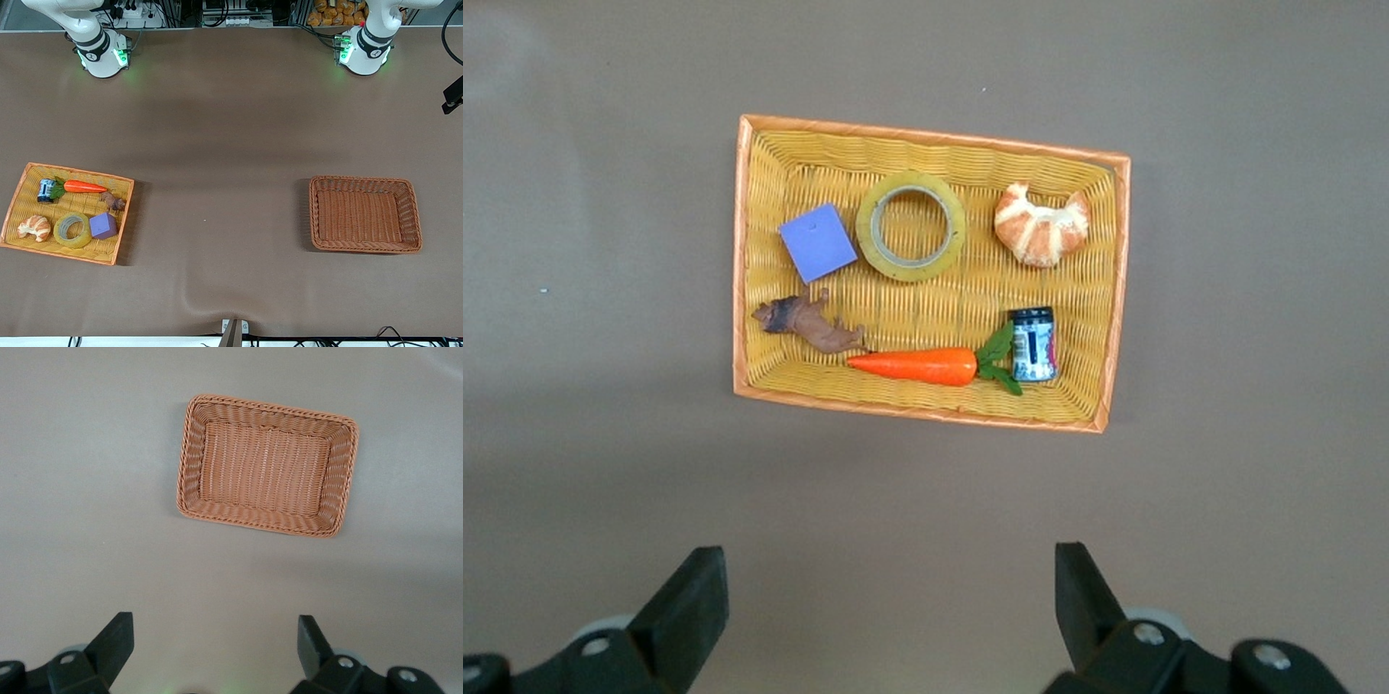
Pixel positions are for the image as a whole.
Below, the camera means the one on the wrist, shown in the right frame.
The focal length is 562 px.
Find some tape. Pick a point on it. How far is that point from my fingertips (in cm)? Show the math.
Where the fingertips would meet: at (892, 552), depth ~ 16.4 cm
Tape: at (955, 231), depth ~ 58.7 cm
Ahead = object depth - fingertip depth = 58.7 - 16.4 = 42.3 cm
Right of the fingertips ~ 3.8 cm
Down from the fingertips ~ -18.4 cm
Distance = sqrt(ahead**2 + right**2 + down**2) = sqrt(42.3**2 + 3.8**2 + (-18.4)**2) = 46.3 cm
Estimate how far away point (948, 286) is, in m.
0.63
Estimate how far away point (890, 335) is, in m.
0.64
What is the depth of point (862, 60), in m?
0.61
